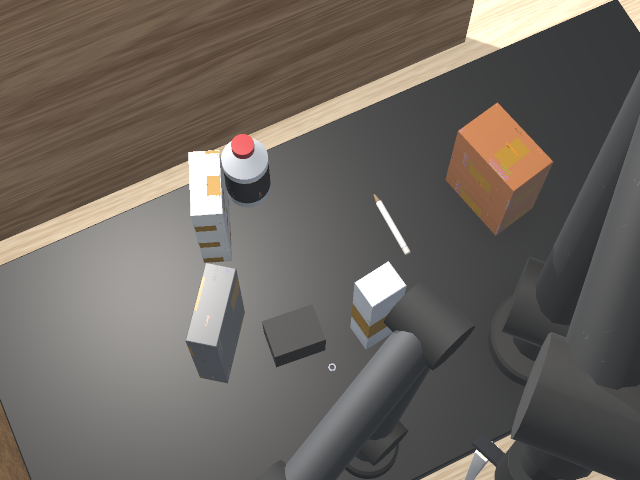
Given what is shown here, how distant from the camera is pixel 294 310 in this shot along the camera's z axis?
145.5cm

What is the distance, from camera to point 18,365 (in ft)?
4.855

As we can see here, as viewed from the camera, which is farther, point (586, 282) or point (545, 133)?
point (545, 133)

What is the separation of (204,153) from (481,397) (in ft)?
1.574

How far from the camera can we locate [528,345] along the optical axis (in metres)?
1.410

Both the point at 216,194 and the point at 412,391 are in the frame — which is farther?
the point at 216,194

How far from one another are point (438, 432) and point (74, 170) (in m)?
0.980

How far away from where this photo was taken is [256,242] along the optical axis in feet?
5.065

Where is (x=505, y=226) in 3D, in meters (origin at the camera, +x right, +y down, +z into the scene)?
(0.255, -0.019, 1.540)

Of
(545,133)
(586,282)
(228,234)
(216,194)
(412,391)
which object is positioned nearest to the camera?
(586,282)

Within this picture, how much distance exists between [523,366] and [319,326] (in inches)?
10.57

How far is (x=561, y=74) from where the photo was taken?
164.0 cm

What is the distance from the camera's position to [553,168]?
158.5 centimetres

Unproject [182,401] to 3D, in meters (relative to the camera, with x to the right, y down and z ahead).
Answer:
(-0.180, 0.211, 1.463)

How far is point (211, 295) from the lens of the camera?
1.330 metres

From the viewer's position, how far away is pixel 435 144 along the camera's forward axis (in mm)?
1599

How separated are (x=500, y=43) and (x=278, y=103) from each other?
51.1 centimetres
